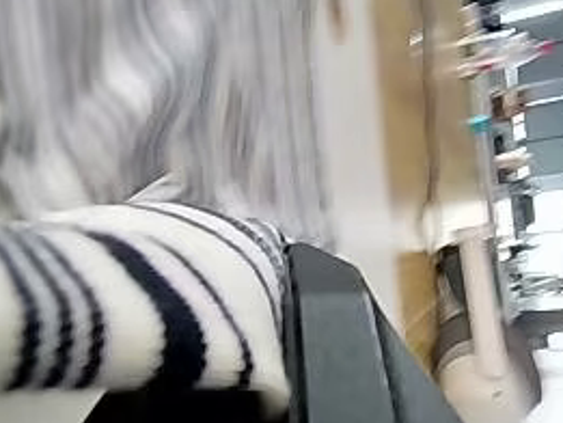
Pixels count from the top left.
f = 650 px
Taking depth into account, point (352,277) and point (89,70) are 0.128 m apart.
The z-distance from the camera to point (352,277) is 0.079 m.
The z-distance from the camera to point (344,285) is 0.076 m.
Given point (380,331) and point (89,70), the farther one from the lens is point (89,70).
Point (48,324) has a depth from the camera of 0.070 m.
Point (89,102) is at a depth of 0.179 m.
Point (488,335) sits 0.686 m from the camera.
